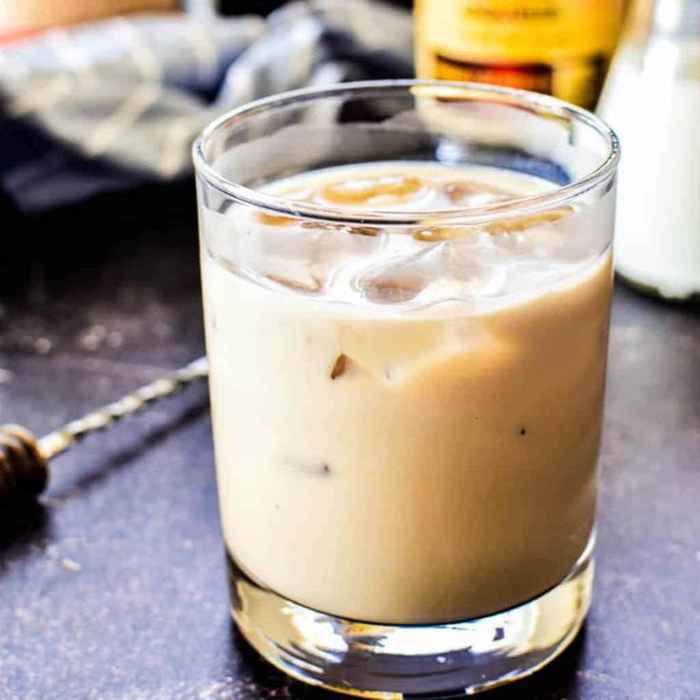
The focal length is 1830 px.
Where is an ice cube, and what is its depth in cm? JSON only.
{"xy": [432, 275], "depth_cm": 33.4}
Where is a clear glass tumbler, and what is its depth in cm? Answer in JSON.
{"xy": [408, 376], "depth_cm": 33.7}
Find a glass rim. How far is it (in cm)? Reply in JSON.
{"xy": [409, 216], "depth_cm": 32.3}
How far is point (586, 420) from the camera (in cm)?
36.5
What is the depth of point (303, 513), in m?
0.359
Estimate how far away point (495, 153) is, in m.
0.417
